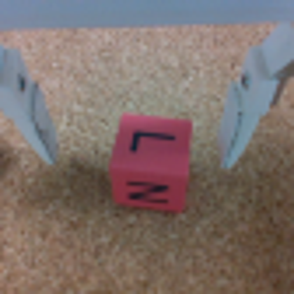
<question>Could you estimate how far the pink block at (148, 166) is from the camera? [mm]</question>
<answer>161 millimeters</answer>
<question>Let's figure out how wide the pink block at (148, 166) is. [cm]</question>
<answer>3.2 centimeters</answer>
